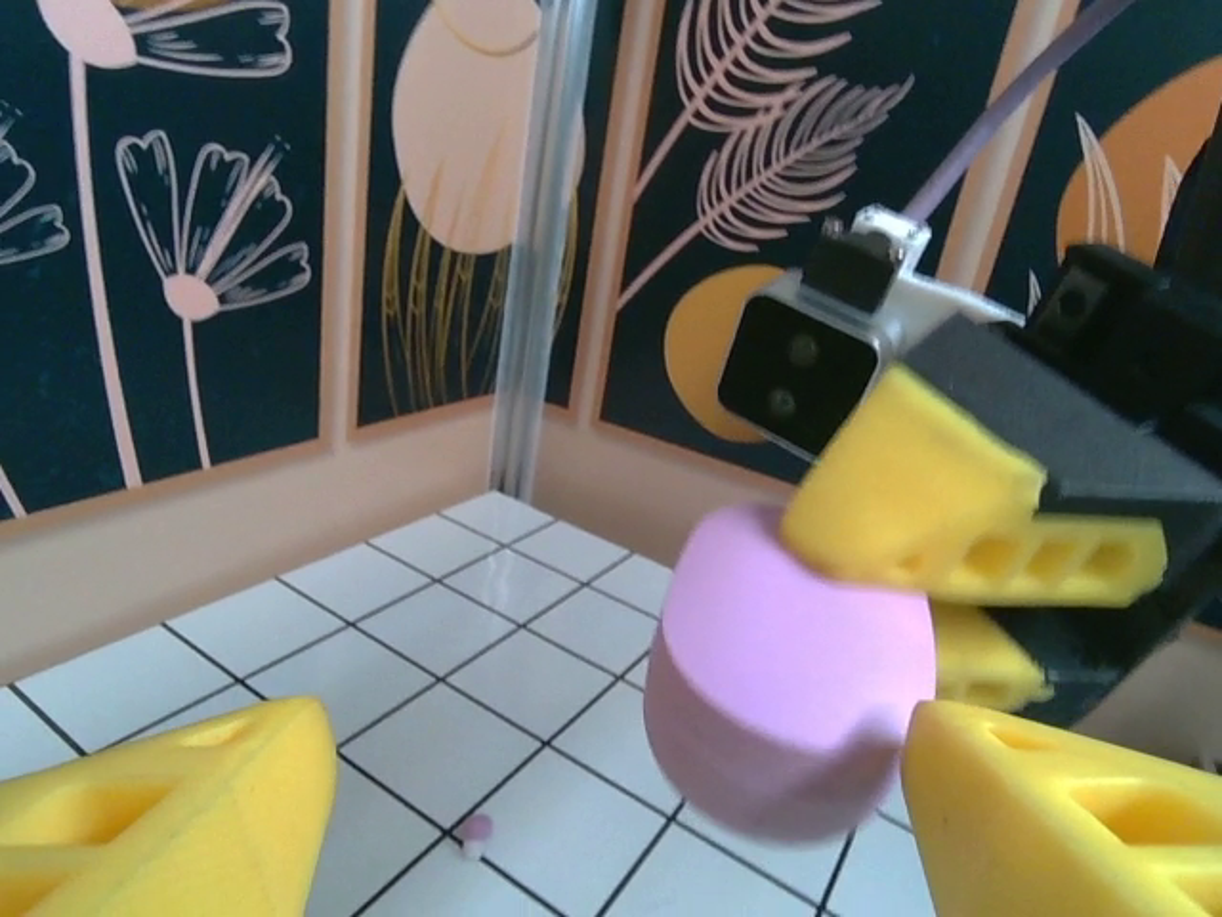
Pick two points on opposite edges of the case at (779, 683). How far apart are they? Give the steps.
Real size ≈ 3.9 cm
Edge pixels: (714, 820), (829, 580)
Apparent size = √((829 − 714)² + (820 − 580)²) = 266 px
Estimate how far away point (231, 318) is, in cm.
56.8
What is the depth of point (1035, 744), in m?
0.075
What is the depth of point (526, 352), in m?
0.872
